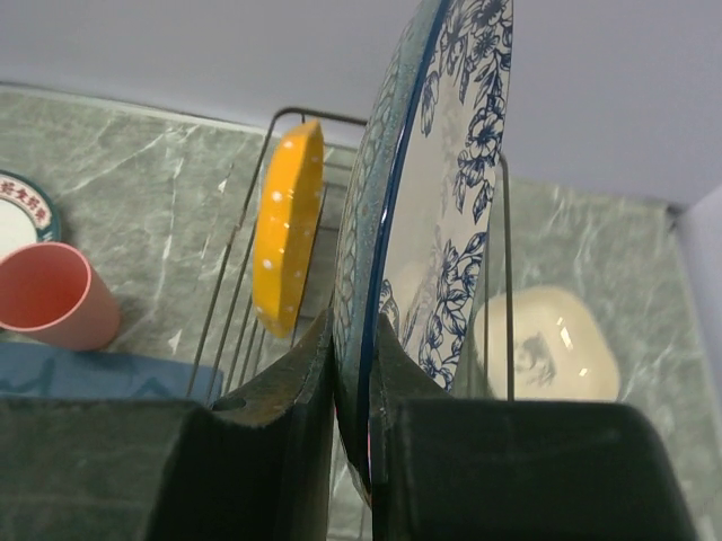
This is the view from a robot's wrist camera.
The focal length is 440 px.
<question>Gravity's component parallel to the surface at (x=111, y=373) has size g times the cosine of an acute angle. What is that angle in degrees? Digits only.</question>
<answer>87</answer>
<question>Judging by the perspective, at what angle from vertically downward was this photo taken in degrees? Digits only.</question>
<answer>26</answer>
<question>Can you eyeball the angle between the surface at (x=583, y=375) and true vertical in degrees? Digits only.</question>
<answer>66</answer>
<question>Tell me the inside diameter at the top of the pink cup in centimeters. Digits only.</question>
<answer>7.2</answer>
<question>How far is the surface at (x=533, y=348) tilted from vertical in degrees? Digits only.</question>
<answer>89</answer>
